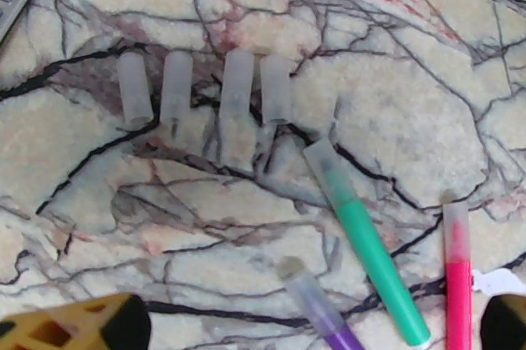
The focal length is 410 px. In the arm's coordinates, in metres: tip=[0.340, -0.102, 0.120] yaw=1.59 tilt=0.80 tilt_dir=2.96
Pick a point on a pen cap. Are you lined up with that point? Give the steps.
Pen cap: pixel (299, 282)
Going straight down, the gripper lands at: (251, 275)
Gap right in the image ≈ 0.024 m
Gap up in the image ≈ -0.003 m
Image right, in the arm's axes = (cos(yaw), sin(yaw)) = (cos(1.59), sin(1.59)) = (-0.019, 1.000)
Image up, in the arm's axes = (-sin(yaw), cos(yaw)) = (-1.000, -0.019)
Move = gap right * image right + gap up * image up = 0.024 * (-0.019, 1.000) + (-0.003) * (-1.000, -0.019) = (0.003, 0.024) m
Target = tip + move = (0.340, -0.102) + (0.003, 0.024) = (0.343, -0.078) m
Length of the move = sqrt(0.003^2 + 0.024^2) = 0.024 m
Lined up (within 0.02 m)? 0.024 >= 0.02, so no
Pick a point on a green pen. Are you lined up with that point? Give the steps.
Green pen: pixel (321, 157)
Going straight down, the gripper lands at: (251, 275)
Gap right in the image ≈ 0.035 m
Gap up in the image ≈ 0.062 m
Image right, in the arm's axes = (cos(yaw), sin(yaw)) = (cos(1.59), sin(1.59)) = (-0.019, 1.000)
Image up, in the arm's axes = (-sin(yaw), cos(yaw)) = (-1.000, -0.019)
Move = gap right * image right + gap up * image up = 0.035 * (-0.019, 1.000) + 0.062 * (-1.000, -0.019) = (-0.063, 0.034) m
Target = tip + move = (0.340, -0.102) + (-0.063, 0.034) = (0.277, -0.068) m
Length of the move = sqrt((-0.063)^2 + 0.034^2) = 0.072 m
Lined up (within 0.02 m)? 0.072 >= 0.02, so no
